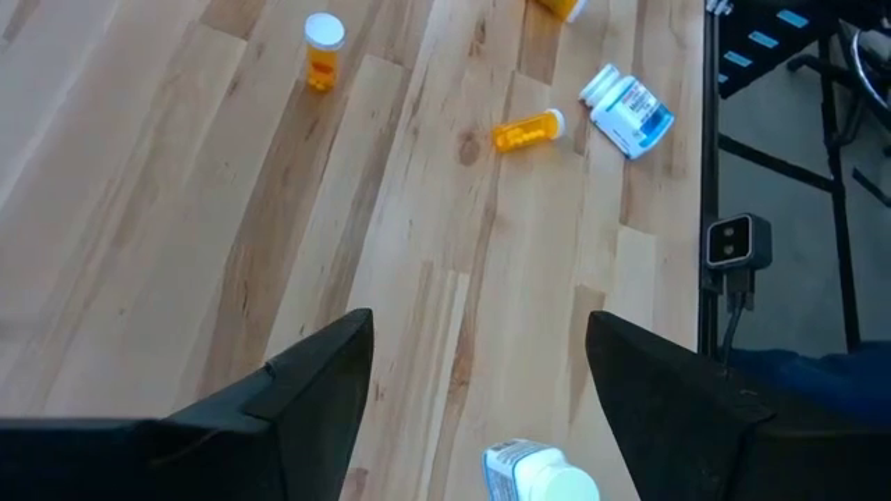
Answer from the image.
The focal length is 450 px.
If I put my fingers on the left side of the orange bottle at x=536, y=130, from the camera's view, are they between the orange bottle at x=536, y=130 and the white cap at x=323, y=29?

Yes.

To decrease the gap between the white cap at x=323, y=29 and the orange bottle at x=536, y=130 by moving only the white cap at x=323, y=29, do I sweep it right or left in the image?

Right.

